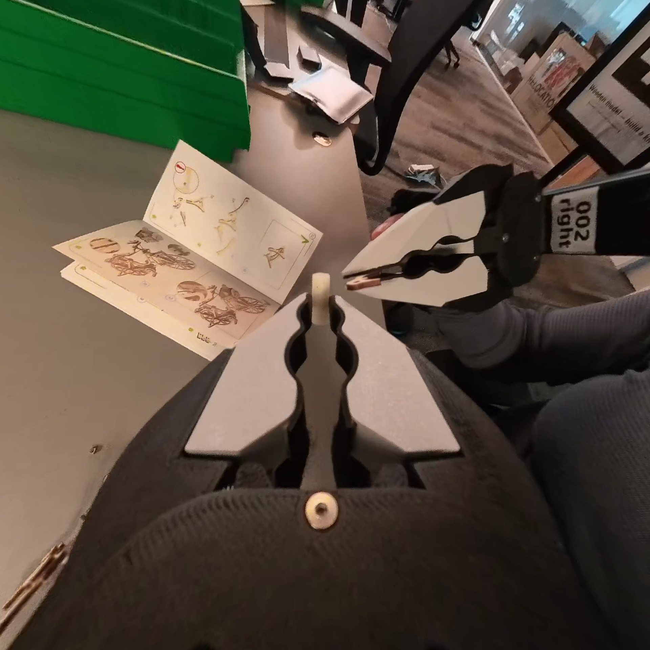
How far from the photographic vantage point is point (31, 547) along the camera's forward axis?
161 millimetres

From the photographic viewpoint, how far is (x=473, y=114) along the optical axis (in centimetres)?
308.2

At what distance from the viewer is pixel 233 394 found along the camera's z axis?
0.08 metres

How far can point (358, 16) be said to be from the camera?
1016mm

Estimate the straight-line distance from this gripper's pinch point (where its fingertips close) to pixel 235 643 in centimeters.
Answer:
13.0

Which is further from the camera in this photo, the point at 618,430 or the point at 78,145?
the point at 78,145

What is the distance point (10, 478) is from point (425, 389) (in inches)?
10.00

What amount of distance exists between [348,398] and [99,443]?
0.693ft

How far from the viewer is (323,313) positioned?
149 mm

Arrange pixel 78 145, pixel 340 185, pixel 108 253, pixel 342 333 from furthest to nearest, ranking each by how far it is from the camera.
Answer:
pixel 340 185
pixel 78 145
pixel 108 253
pixel 342 333

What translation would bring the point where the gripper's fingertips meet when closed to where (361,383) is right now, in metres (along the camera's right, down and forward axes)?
(0.011, 0.033, -0.070)

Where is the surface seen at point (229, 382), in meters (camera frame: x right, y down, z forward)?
(-0.029, 0.017, 0.082)

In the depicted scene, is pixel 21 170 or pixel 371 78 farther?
pixel 371 78

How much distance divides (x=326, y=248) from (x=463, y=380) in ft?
0.97

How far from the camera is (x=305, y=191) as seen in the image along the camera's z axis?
392 mm

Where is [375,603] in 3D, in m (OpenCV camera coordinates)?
(0.007, 0.041, 0.040)

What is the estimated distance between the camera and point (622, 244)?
6.09 inches

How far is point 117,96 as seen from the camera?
27.4cm

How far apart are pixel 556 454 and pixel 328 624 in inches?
14.53

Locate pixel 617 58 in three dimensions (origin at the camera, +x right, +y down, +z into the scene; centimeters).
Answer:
(59.1, -53.8, 55.1)

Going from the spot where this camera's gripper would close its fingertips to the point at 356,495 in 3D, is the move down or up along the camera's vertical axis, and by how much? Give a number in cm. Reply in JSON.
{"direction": "down", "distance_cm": 4.8}

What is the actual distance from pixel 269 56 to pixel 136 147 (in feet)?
1.23

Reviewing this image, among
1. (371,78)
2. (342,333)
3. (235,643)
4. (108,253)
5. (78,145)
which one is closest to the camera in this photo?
(235,643)

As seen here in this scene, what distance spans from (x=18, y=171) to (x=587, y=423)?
1.965 feet

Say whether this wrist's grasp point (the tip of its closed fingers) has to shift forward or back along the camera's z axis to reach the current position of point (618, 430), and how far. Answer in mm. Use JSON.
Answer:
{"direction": "forward", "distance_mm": 101}

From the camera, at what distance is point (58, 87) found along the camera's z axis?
0.859 ft

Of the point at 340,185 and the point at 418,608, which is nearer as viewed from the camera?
the point at 418,608
